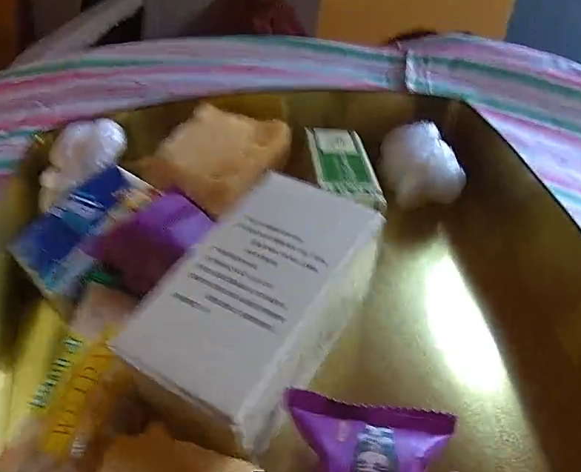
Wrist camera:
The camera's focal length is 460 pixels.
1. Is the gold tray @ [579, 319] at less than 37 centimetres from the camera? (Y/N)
Y
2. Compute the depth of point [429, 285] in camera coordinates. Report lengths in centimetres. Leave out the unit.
22.8
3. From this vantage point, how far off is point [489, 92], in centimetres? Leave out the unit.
42.9
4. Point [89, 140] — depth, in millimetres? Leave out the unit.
245
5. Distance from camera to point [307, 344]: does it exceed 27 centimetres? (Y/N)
N
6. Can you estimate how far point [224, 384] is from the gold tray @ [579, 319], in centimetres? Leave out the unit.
16.7
